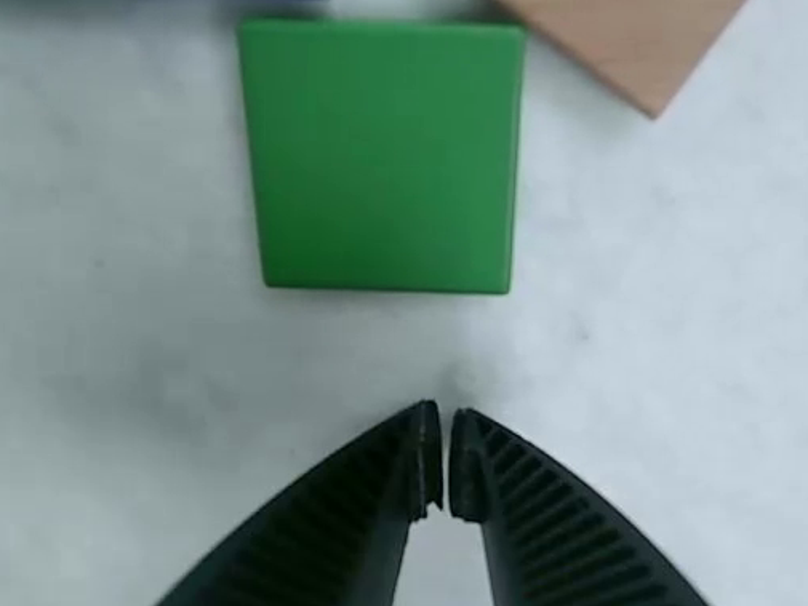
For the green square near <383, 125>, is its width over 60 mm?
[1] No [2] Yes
[1]
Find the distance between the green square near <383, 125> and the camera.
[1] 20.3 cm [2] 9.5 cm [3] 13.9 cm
[2]
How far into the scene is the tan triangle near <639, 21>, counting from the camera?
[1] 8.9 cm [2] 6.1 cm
[1]
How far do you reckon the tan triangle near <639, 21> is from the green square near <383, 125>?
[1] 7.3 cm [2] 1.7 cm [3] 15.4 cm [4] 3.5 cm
[4]
